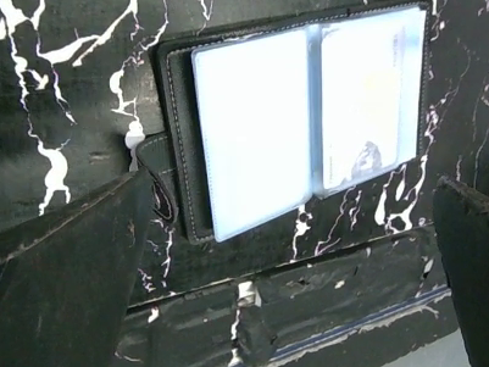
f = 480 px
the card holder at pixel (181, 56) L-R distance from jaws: left by 5 cm
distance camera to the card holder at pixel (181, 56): 20 cm
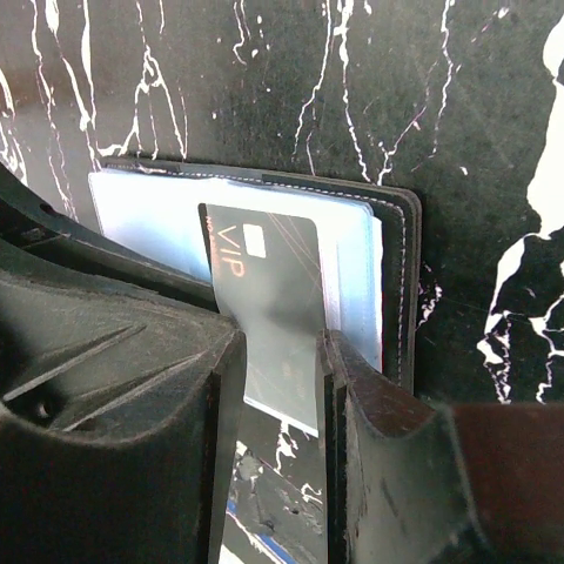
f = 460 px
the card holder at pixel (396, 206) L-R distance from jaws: right by 3 cm
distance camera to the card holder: 12 cm
